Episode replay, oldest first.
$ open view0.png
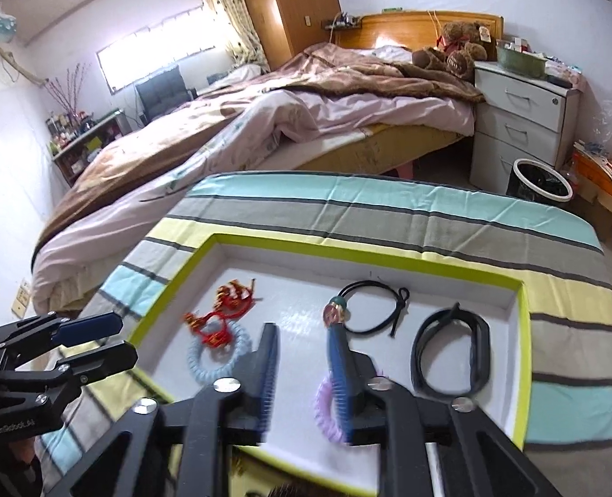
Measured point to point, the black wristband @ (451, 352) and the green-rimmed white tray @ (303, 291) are 12.7 cm apart.
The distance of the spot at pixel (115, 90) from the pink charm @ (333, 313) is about 299.6 cm.
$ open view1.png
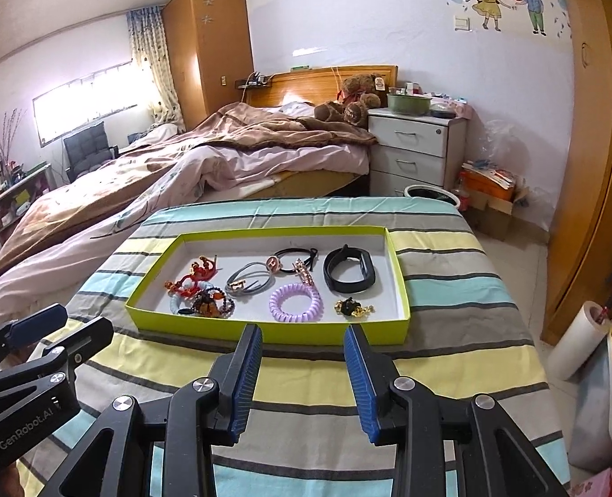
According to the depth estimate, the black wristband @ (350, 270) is 31.4 cm from the camera.
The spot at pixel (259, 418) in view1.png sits 17.6 cm from the camera.
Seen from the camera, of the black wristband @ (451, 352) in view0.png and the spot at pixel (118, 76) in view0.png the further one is the spot at pixel (118, 76) in view0.png.
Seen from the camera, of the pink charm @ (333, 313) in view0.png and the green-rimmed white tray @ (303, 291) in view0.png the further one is the green-rimmed white tray.
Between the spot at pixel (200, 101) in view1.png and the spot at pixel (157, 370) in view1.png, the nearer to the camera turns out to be the spot at pixel (157, 370) in view1.png.
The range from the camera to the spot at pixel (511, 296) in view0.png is 15.8 cm.
